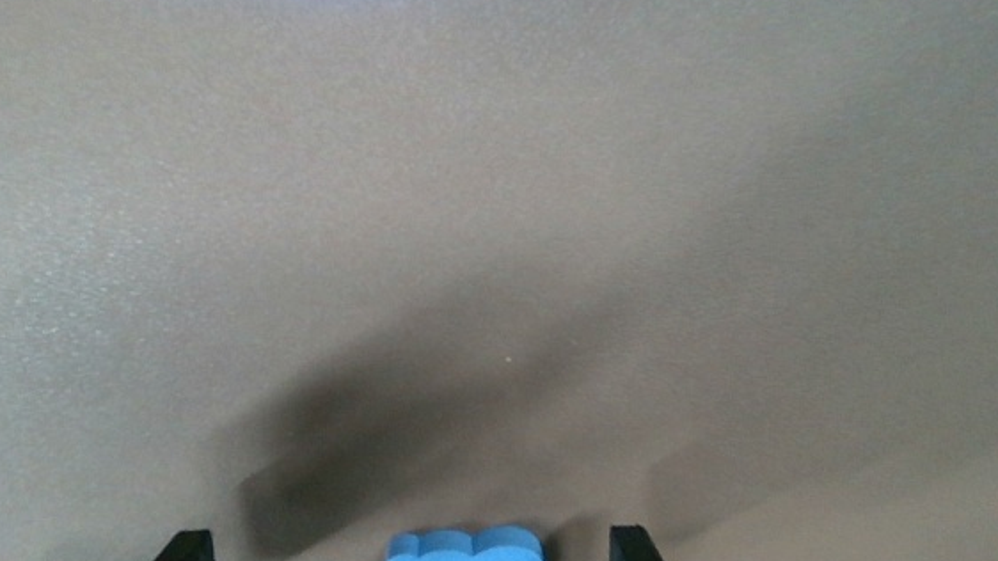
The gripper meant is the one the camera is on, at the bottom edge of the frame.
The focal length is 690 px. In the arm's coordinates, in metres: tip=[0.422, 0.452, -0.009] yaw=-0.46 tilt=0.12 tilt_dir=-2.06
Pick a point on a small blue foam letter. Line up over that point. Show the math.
Small blue foam letter: pixel (464, 560)
Where the gripper would land: (413, 538)
Gap right in the picture ≈ 0.011 m
Gap up in the picture ≈ 0.002 m
Picture right, in the arm's axes = (cos(yaw), sin(yaw)) = (cos(-0.46), sin(-0.46)) = (0.896, -0.444)
Picture up, in the arm's axes = (-sin(yaw), cos(yaw)) = (0.444, 0.896)
Move = gap right × picture right + gap up × picture up = 0.011 × (0.896, -0.444) + 0.002 × (0.444, 0.896) = (0.011, -0.003) m
New position = tip + move = (0.422, 0.452) + (0.011, -0.003) = (0.433, 0.449) m
Length of the move = √(0.011² + (-0.003)²) = 0.011 m
Lined up before the move (within 0.02 m)? 0.011 < 0.02, so yes
